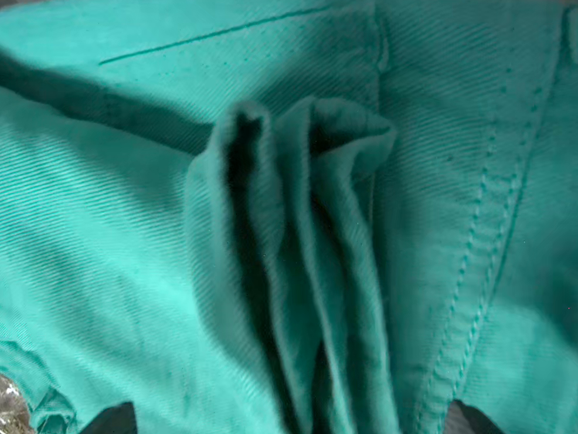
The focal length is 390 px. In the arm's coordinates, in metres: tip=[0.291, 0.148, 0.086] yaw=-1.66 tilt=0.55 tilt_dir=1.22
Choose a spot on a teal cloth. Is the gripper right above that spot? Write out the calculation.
Teal cloth: at (479, 149)
Spot straight below the gripper: (359, 311)
Error right in the picture ~ 0.028 m
Error up in the picture ~ 0.055 m
Picture right, in the arm's axes = (cos(yaw), sin(yaw)) = (cos(-1.66), sin(-1.66)) = (-0.089, -0.996)
Picture up, in the arm's axes = (-sin(yaw), cos(yaw)) = (0.996, -0.089)
Move = error right * picture right + error up * picture up = 0.028 * (-0.089, -0.996) + 0.055 * (0.996, -0.089) = (0.052, -0.033) m
Goal = tip + move = (0.291, 0.148) + (0.052, -0.033) = (0.343, 0.115) m
Length of the move = sqrt(0.052**2 + (-0.033)**2) = 0.062 m
Lined up (within 0.02 m)? 0.062 >= 0.02, so no
